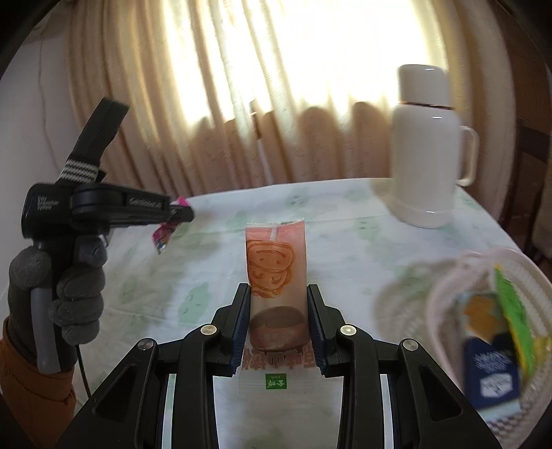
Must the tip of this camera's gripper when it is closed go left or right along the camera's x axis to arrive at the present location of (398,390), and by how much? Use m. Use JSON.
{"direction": "right", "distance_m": 0.042}

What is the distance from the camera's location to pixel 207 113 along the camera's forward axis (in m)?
0.771

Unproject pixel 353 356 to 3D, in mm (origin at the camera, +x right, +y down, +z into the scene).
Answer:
(26, 42, 60)

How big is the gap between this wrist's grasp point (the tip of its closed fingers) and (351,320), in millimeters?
108

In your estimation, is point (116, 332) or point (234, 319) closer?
point (234, 319)

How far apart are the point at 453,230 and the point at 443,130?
0.156m

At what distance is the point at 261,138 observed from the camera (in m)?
0.805

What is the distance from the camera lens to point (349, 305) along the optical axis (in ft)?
0.676

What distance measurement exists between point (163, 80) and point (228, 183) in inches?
22.75

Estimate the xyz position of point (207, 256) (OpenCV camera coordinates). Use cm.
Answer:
(-10.9, 3.6, 32.3)

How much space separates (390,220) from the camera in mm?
307

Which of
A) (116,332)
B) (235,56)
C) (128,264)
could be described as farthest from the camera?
(235,56)

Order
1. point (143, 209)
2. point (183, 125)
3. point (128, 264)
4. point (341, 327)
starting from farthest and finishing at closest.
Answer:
point (183, 125)
point (128, 264)
point (143, 209)
point (341, 327)

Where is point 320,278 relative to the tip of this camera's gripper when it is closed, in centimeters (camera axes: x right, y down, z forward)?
(5.1, 1.6, 11.7)

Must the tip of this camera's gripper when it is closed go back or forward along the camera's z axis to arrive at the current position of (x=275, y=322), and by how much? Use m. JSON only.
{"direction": "back", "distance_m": 0.023}

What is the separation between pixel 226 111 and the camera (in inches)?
27.89

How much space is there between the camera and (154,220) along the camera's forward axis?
0.482 feet

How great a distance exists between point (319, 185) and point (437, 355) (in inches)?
13.83

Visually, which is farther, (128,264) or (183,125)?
(183,125)

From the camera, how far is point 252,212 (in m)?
0.407

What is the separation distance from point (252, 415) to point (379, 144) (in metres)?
0.933

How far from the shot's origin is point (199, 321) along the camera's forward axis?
0.224 meters

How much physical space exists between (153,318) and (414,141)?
1.400 feet

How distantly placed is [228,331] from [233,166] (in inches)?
32.78

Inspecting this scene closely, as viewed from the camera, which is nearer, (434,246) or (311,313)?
(311,313)

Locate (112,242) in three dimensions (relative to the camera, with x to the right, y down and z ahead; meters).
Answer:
(-0.437, 0.025, 0.444)

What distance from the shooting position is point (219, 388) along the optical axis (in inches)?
6.06
